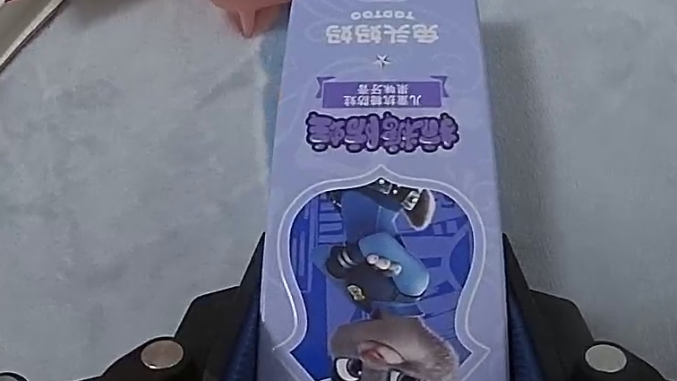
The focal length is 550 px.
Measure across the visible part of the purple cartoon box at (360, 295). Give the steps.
Actual span ≈ 4.2 cm
Endpoints: (263, 295), (504, 296)
Span in the image = √((504 - 263)² + (296 - 295)²) = 241 px
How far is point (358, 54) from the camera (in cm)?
11.6
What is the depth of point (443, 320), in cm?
9.0
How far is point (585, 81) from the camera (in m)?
0.148
